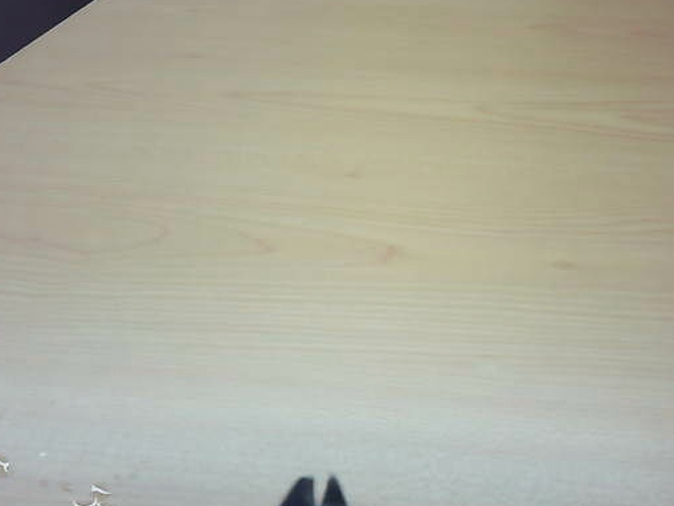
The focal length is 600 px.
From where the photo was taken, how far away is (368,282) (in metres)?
0.314

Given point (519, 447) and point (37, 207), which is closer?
point (519, 447)

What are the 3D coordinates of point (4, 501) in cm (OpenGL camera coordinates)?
(-12.0, -9.0, -22.5)

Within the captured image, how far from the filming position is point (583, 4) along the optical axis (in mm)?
695

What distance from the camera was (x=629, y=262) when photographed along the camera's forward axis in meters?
0.321

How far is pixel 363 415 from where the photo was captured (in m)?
0.249

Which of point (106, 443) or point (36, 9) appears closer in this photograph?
point (106, 443)

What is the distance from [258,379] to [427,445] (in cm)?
7.9

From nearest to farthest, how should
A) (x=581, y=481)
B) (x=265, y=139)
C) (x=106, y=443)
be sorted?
(x=581, y=481), (x=106, y=443), (x=265, y=139)

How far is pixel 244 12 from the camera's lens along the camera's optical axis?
0.671m

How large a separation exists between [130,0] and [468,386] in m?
0.628

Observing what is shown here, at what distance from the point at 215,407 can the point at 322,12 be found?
53.2cm

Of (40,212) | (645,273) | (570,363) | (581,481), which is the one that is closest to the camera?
(581,481)

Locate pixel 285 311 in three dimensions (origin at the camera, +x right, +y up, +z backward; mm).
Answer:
(-25, -29, -299)

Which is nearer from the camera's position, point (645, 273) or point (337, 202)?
point (645, 273)

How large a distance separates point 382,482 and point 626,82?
0.440 meters

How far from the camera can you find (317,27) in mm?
630

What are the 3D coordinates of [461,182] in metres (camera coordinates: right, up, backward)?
(0.082, 0.047, -0.391)

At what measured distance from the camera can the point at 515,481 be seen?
223mm

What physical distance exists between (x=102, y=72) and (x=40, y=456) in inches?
15.29

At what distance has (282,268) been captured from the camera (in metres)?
0.325

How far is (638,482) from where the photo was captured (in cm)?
22.1

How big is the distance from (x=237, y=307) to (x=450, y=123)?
0.791 ft
